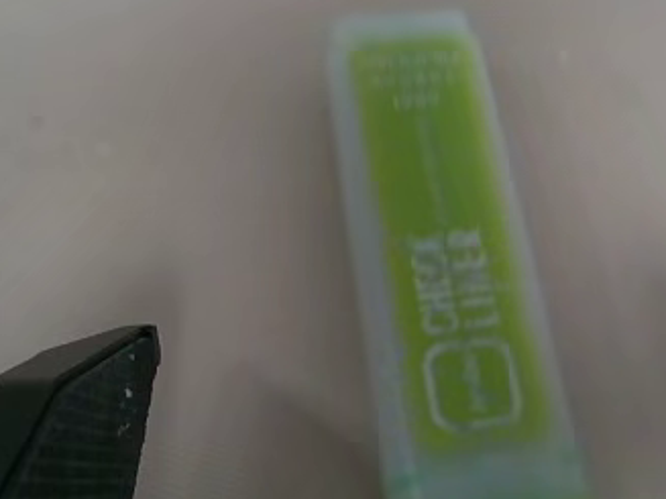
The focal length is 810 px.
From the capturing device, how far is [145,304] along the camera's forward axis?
0.132 m

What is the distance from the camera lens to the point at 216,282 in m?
0.135

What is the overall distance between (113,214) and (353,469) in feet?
0.196

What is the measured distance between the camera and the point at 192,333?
0.428ft

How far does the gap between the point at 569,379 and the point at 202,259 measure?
6.4 centimetres

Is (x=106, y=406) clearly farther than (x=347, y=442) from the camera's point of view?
No

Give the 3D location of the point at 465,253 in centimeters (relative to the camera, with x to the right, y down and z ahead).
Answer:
(1.9, 0.1, 11.6)

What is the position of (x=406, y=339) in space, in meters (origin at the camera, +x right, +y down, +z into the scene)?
(0.010, 0.012, 0.110)

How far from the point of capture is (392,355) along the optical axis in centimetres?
10.9

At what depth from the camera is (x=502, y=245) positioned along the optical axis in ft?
0.384

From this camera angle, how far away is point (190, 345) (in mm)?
129

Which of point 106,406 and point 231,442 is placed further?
point 231,442

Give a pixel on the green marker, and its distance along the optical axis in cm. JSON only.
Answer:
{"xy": [461, 379], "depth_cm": 10.7}

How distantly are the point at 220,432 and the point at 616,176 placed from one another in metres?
0.085

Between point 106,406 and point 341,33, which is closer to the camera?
point 106,406

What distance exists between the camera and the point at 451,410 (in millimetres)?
105

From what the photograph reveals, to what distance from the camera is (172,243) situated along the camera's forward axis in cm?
13.8

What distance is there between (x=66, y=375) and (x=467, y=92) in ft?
0.266
